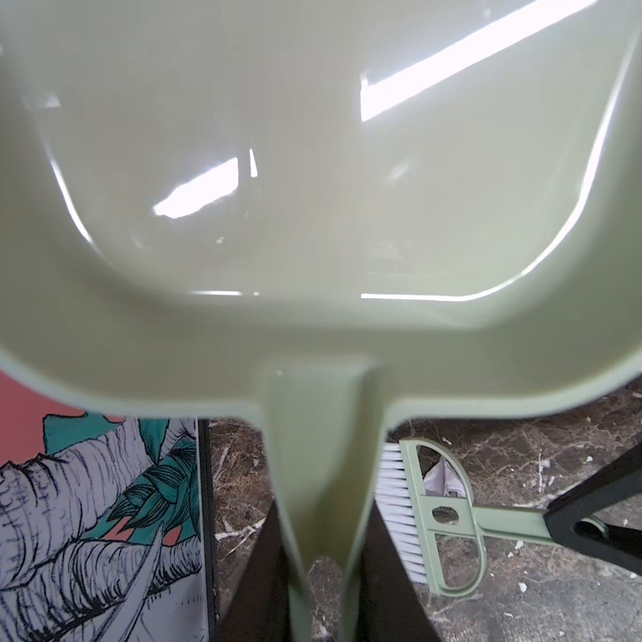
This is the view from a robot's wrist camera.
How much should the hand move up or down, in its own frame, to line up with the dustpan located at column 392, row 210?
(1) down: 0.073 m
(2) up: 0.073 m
2

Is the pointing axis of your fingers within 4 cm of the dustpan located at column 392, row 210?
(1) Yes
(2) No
2

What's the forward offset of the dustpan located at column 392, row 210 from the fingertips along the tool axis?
0.007 m.

